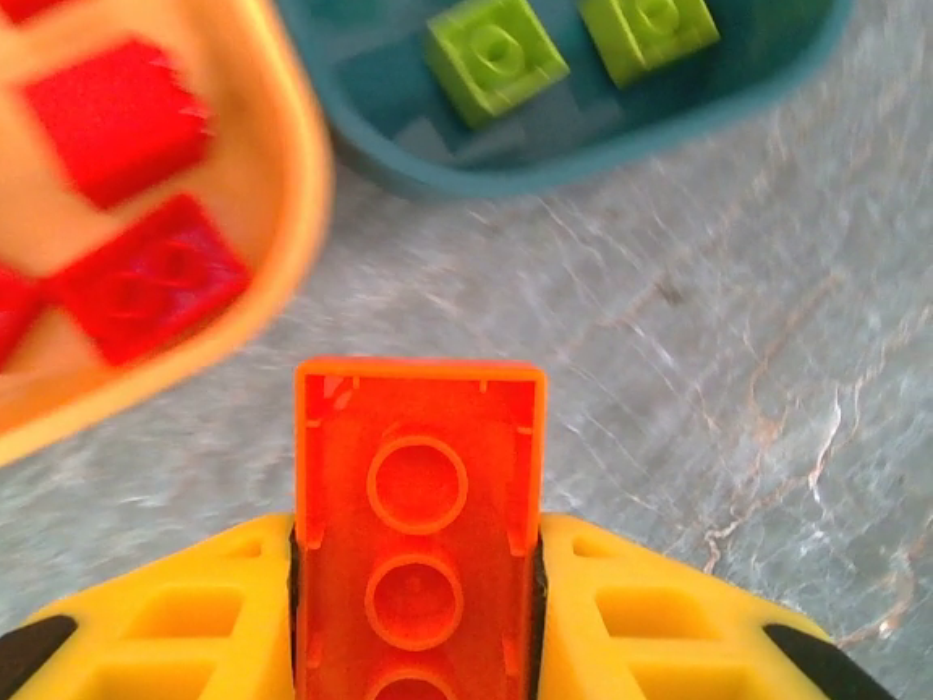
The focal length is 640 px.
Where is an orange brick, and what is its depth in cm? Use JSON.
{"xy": [418, 478], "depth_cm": 8.0}
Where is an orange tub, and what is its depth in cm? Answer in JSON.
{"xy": [302, 169], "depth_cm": 15.0}
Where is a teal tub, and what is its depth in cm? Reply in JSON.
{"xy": [577, 157], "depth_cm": 16.2}
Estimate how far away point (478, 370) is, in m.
0.080
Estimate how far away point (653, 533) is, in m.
0.231
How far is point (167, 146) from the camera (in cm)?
17.8
